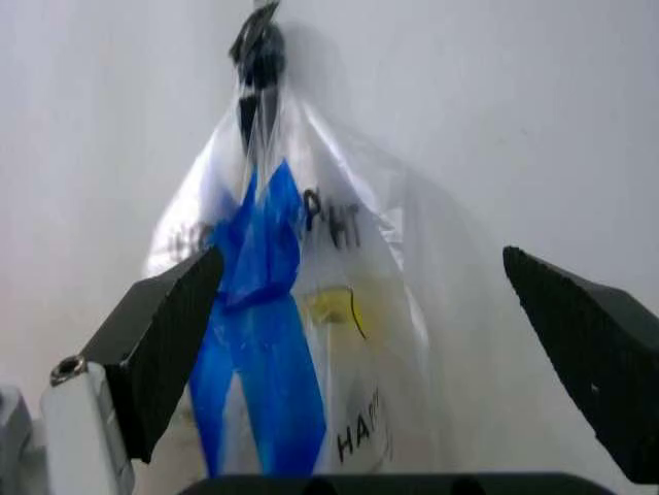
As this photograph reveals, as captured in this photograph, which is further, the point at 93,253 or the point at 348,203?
the point at 93,253

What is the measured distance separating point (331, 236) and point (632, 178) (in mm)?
240

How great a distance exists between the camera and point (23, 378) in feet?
2.06

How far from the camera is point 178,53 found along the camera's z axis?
16.74 inches

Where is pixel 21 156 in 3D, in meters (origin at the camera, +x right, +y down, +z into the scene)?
(-0.539, -0.126, 0.581)

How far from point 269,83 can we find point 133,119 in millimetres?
248

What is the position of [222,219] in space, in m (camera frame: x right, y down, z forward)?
(-0.111, -0.026, 0.354)

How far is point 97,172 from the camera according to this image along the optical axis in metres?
0.51

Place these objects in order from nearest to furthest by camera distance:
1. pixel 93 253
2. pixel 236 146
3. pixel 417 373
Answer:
pixel 417 373, pixel 236 146, pixel 93 253

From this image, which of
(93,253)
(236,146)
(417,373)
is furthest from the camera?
(93,253)

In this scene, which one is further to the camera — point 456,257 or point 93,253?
point 93,253

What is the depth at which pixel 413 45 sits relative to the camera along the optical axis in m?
0.31

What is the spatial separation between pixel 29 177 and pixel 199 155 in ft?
1.28

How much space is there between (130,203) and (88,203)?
0.10m

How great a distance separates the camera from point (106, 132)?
1.608 ft

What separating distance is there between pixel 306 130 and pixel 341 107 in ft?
0.13

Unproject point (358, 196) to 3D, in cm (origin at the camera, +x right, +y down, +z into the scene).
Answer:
(2.9, -3.7, 30.4)

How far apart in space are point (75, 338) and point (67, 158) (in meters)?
0.22

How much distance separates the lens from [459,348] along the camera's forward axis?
1.013 feet

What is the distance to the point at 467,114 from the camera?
294 millimetres

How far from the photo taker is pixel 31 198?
0.58 m

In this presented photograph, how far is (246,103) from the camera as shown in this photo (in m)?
0.35
